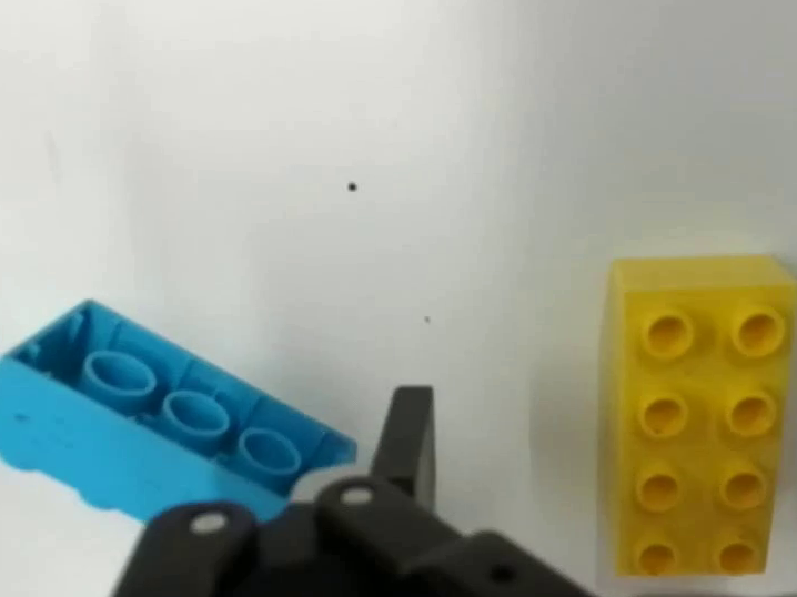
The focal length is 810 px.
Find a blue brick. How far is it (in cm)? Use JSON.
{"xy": [123, 442], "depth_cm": 14.9}
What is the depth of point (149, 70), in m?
0.15
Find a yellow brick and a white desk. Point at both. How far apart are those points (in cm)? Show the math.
Yellow brick: at (703, 425), depth ~ 15.6 cm
White desk: at (488, 249), depth ~ 16.5 cm
Gap in the image plane ~ 5.4 cm
Depth gap = 16.5 - 15.6 = 0.9 cm
Straight-line distance = sqrt(gap in the image plane**2 + depth gap**2) = sqrt(5.4**2 + 0.9**2) = 5.5 cm
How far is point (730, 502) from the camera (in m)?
0.16
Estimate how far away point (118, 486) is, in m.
0.15
